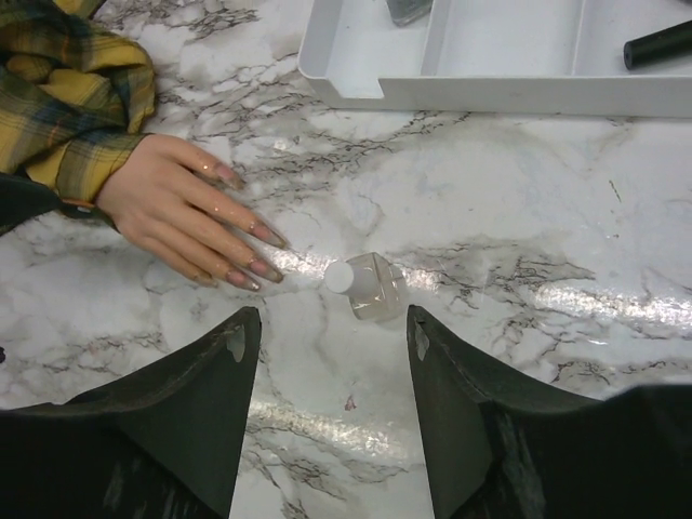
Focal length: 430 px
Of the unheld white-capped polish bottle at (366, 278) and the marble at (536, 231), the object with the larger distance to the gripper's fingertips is the marble.
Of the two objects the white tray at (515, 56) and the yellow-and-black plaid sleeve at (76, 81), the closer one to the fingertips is the white tray.
